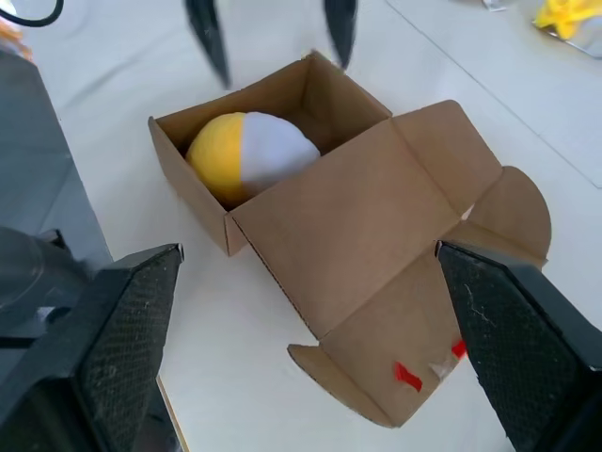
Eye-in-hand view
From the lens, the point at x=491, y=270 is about 7.7cm away.
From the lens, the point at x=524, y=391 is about 6.7cm away.
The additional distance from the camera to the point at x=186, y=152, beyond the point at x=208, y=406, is 6.1cm.
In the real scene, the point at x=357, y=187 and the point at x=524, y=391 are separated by 18.5cm, point to point.
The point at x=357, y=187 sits 24.4cm from the camera.
